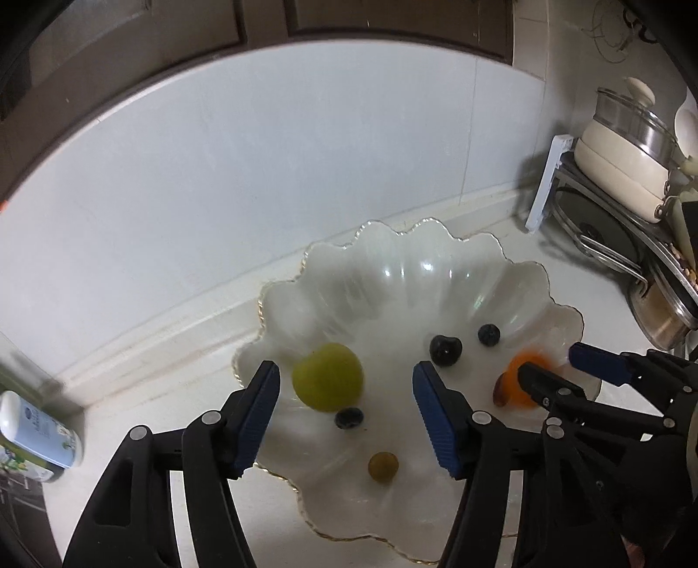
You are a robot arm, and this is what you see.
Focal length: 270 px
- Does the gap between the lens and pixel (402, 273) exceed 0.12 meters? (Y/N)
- Y
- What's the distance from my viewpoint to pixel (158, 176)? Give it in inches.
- 5.6 inches
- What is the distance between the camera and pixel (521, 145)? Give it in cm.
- 29.4 centimeters
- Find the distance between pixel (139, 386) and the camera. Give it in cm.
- 23.2 centimeters
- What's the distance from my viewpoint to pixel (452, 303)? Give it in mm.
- 259 millimeters
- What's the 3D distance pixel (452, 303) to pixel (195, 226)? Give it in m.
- 0.249 meters
